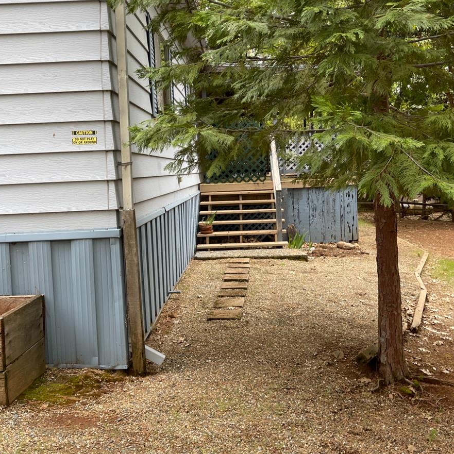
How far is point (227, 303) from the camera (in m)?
5.92
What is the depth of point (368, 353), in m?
4.07
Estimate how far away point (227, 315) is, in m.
5.52
